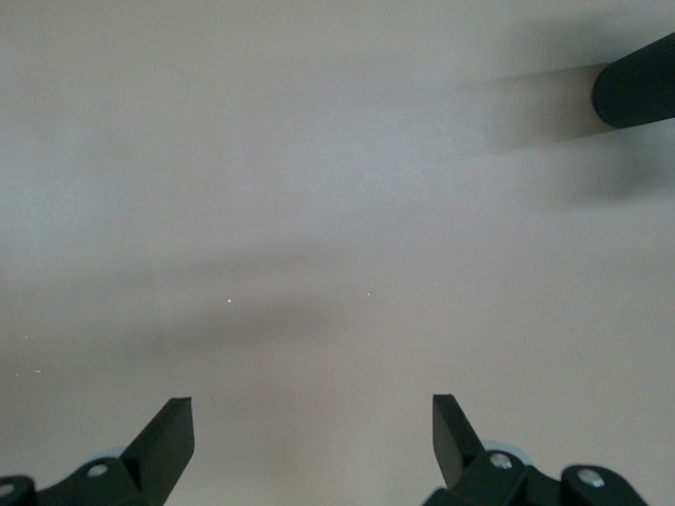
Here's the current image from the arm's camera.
Is the dark cylinder at (637, 92) further away from the camera than the spot at (557, 270)? Write 1 for yes and 0 for no.
0
How much distance separates the camera from the spot at (584, 161), in metres? Tell me briefly.
Somewhere near 0.593 metres.
How far is the dark cylinder at (637, 92) located from the spot at (470, 40), in metres? Answer in a sentence.
That's roughly 0.220 metres.
how about the spot at (340, 41), is it farther than 0.25 metres from the camera
Write 1 for yes and 0 for no.
1
Q: distance between the spot at (629, 224) and the spot at (557, 270), in metres? Tell me briefly.
Roughly 0.126 metres.
How far is it from the spot at (584, 161) over to the spot at (218, 40), in metres? Tell me briefly.
Around 0.553 metres.
how far is the spot at (109, 28) from the spot at (340, 41) in real life
(Unit: metres) Tell me briefly.
Roughly 0.320 metres in a straight line.
